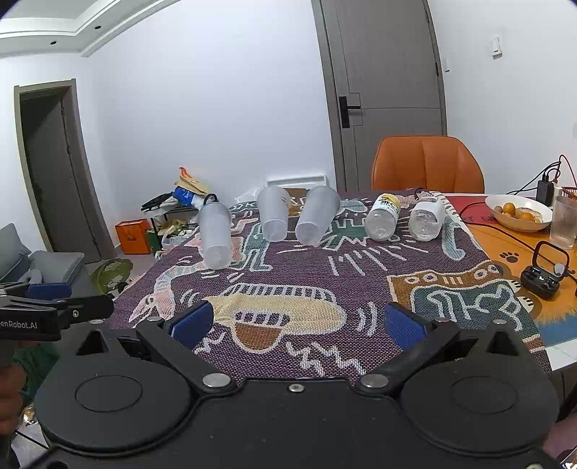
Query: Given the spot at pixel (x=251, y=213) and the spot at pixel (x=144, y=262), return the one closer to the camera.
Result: The spot at pixel (x=251, y=213).
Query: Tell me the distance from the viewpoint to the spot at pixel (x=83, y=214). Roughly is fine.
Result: 219 centimeters.
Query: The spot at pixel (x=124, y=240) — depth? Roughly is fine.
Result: 236 centimeters.
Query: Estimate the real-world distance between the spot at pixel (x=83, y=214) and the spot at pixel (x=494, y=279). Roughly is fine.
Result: 318 centimeters.
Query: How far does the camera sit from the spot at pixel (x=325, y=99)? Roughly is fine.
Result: 169 centimeters.
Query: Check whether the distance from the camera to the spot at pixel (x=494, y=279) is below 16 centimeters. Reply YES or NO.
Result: NO.
